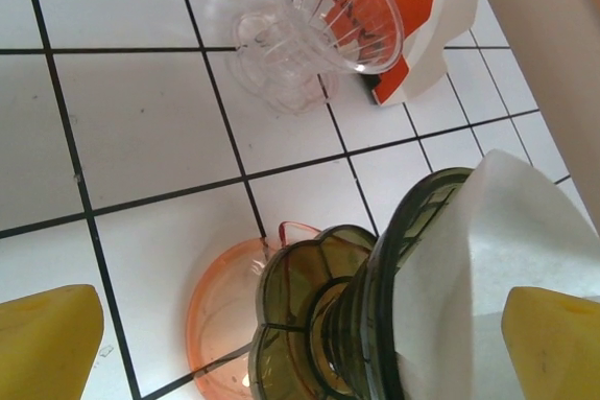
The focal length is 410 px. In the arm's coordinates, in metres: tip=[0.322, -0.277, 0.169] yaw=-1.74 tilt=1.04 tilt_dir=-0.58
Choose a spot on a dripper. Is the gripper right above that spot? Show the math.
Dripper: pixel (325, 305)
Going straight down, the gripper lands at: (129, 332)
Offset right in the picture ≈ 0.056 m
Offset up in the picture ≈ 0.009 m
Picture right, in the arm's axes = (cos(yaw), sin(yaw)) = (cos(-1.74), sin(-1.74)) = (-0.168, -0.986)
Picture up, in the arm's axes = (-sin(yaw), cos(yaw)) = (0.986, -0.168)
Move = offset right × picture right + offset up × picture up = 0.056 × (-0.168, -0.986) + 0.009 × (0.986, -0.168) = (-0.001, -0.057) m
Target = tip + move = (0.322, -0.277) + (-0.001, -0.057) = (0.321, -0.334) m
Length of the move = √((-0.001)² + (-0.057)²) = 0.057 m
Lined up (within 0.02 m)? 0.057 ≥ 0.02, so no
